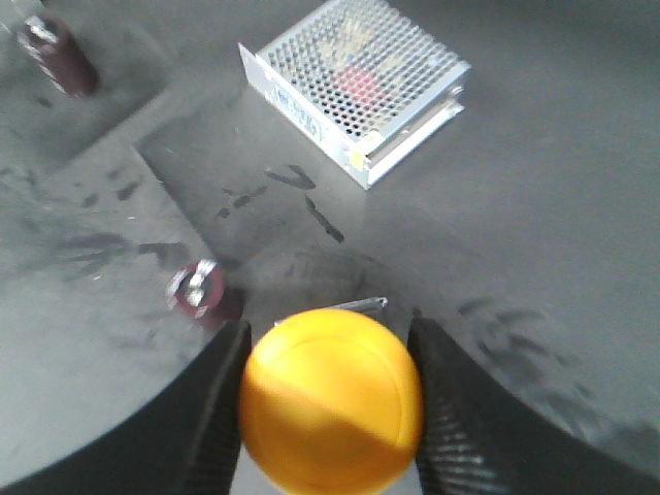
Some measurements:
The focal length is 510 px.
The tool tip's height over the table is 18.7 centimetres.
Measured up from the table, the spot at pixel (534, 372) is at 0.0 centimetres.
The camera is 30.9 centimetres above the table.
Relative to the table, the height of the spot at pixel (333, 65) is 3.9 centimetres.
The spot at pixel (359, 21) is 3.9 centimetres above the table.
